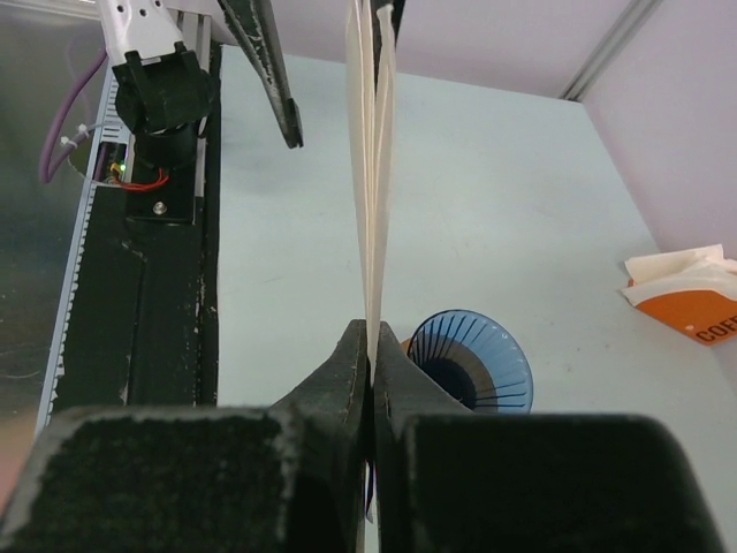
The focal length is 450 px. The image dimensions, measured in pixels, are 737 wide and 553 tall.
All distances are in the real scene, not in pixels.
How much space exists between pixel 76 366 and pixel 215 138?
1.100 ft

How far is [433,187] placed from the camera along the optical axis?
674 millimetres

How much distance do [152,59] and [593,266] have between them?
640 millimetres

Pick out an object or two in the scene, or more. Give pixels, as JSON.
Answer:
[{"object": "coffee filter", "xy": [372, 161]}]

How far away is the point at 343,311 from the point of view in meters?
0.529

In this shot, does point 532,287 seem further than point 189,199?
Yes

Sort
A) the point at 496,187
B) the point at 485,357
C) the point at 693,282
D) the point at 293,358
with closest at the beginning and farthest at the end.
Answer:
the point at 485,357
the point at 293,358
the point at 693,282
the point at 496,187

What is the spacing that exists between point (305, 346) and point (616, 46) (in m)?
0.823

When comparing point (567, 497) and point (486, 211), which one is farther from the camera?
point (486, 211)

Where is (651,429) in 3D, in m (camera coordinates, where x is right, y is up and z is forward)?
(0.021, -0.011, 0.034)

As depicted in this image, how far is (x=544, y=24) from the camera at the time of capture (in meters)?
0.820

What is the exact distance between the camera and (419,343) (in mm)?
330

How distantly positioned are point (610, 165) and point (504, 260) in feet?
1.243

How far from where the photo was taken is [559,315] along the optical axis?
24.47 inches

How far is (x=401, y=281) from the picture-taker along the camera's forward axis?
57.3 centimetres

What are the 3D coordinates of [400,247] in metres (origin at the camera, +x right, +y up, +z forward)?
(0.035, 0.042, 0.599)

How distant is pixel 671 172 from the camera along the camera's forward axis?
0.748 metres

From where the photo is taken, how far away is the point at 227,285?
0.504 m
